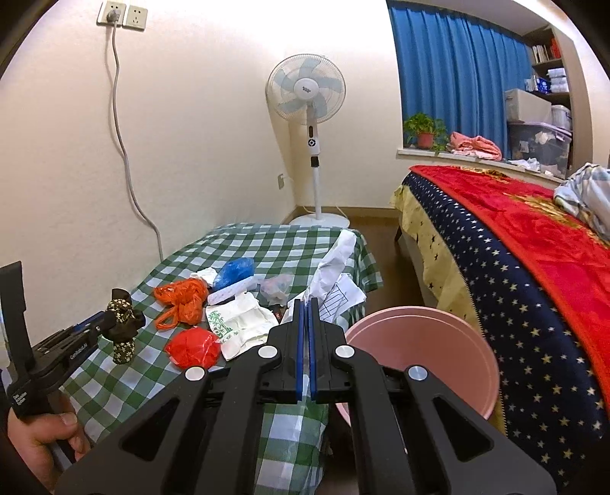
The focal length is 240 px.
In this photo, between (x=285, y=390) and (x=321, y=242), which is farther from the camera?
(x=321, y=242)

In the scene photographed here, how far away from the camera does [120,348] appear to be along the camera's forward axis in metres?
0.194

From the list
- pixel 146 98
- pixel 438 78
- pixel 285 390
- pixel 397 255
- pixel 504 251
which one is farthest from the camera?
pixel 438 78

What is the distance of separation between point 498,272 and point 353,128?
4.665 ft

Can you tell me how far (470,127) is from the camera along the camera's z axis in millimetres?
1589

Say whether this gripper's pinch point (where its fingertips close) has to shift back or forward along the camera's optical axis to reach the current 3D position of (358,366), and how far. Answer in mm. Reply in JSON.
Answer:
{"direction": "back", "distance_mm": 59}

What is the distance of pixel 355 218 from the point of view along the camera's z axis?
1666 mm

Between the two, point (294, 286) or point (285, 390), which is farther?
point (294, 286)

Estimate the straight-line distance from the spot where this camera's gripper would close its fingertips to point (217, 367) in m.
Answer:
0.227

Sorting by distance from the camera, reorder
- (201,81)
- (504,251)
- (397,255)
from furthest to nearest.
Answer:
(397,255)
(201,81)
(504,251)

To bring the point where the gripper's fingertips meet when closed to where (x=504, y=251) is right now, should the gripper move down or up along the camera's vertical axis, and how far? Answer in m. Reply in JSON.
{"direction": "up", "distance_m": 0.035}

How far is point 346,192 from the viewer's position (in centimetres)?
161.5

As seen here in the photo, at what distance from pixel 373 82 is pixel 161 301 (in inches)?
64.71

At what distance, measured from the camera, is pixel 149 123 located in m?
0.435

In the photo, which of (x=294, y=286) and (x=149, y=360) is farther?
(x=294, y=286)

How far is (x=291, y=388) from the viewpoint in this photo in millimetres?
66

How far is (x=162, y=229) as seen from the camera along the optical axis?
0.544 metres

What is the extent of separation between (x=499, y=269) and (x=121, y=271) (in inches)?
28.63

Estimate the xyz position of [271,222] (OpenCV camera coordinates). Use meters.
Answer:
(-0.188, -0.157, 1.317)

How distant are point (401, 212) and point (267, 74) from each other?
43.33 inches

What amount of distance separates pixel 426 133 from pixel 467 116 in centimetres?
72.1

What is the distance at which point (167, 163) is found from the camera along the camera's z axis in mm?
531

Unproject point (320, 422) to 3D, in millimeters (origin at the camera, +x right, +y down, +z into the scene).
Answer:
(17, 191, 208)

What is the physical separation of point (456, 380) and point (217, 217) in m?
0.842

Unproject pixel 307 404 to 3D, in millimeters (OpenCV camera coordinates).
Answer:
(3, 171, 219)

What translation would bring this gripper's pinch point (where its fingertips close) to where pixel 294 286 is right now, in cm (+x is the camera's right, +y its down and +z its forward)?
(-2.0, 3.1, 30.6)

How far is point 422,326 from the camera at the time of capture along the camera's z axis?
354 mm
